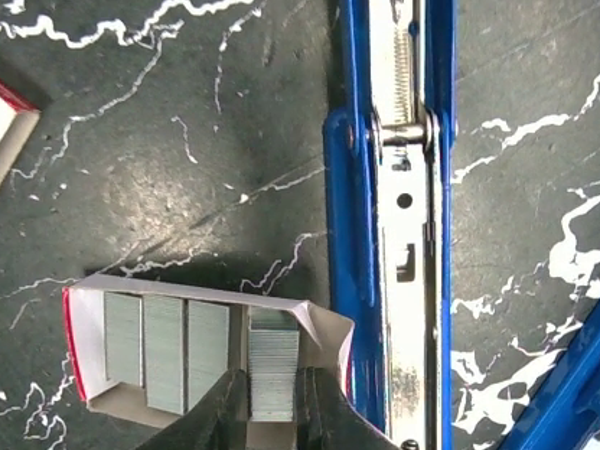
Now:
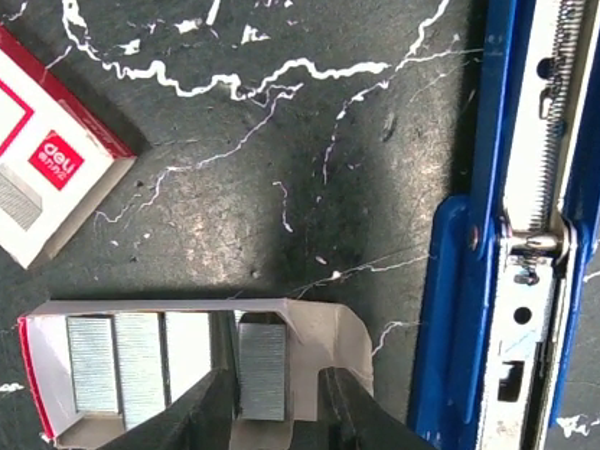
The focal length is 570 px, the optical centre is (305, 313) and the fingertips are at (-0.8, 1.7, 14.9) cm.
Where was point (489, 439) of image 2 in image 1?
[394, 317]
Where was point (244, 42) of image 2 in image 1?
out of view
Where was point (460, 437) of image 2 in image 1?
[371, 322]
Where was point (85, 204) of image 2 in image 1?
out of view
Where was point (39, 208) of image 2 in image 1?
out of view
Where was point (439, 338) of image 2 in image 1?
[344, 241]
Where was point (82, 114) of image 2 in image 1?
out of view
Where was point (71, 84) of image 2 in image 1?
out of view
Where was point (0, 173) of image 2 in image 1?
out of view
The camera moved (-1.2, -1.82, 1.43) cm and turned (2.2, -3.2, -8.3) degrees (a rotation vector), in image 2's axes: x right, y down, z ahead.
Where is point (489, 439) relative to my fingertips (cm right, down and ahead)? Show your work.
In image 1: (394, 317)
Lens distortion: small
Corrected for the turn = (394, 317) rotated by (-2.2, 3.2, 8.3) degrees = (424, 354)
Parallax in y = 354 - 439 = -85 px
Pixels from centre = 354 - 313 = 41 px
Depth = (focal length * move down - pixels from centre * move ahead) / parallax = (570 * (-1.82) - 41 * 1.43) / (-85) = (-1037.4 - 58.63) / (-85) = -1096.03 / (-85) = 12.9 cm
Right of the camera = (x - centre x) * depth / focal length = (489 - 305) * 12.9 / 570 = 4.2 cm
Down from the camera = (y - centre y) * depth / focal length = (439 - 313) * 12.9 / 570 = 2.9 cm
From the fingertips = (right, down, depth) - fingertips = (4.2, 2.9, 12.9) - (-0.8, 1.7, 14.9) = (5.0, 1.2, -2.0) cm
If I closed now, would that point be between the fingertips? maybe
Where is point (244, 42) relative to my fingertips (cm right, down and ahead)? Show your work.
In image 1: out of view, so can't triangulate
Depth by eye ≈ 13.3 cm
Right of the camera = (x - centre x) * depth / focal length = (244 - 305) * 13.3 / 570 = -1.4 cm
Down from the camera = (y - centre y) * depth / focal length = (42 - 313) * 13.3 / 570 = -6.3 cm
From the fingertips = (right, down, depth) - fingertips = (-1.4, -6.3, 13.3) - (-0.8, 1.7, 14.9) = (-0.6, -8.0, -1.6) cm
If I closed now, would that point be between the fingertips? no
